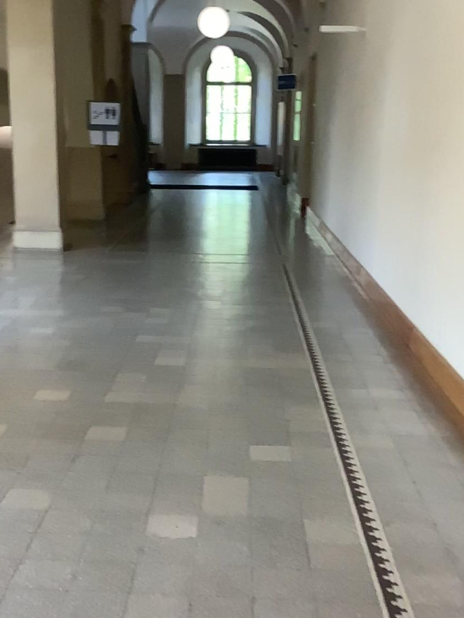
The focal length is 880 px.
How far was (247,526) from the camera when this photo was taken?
330 centimetres

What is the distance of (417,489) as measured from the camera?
369 cm

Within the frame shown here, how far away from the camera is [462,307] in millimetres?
4899

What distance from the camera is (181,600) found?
275cm

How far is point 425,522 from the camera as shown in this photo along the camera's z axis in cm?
338

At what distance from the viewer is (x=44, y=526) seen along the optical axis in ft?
10.6

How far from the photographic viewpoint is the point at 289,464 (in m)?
3.93

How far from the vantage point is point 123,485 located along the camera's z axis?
3.63 metres
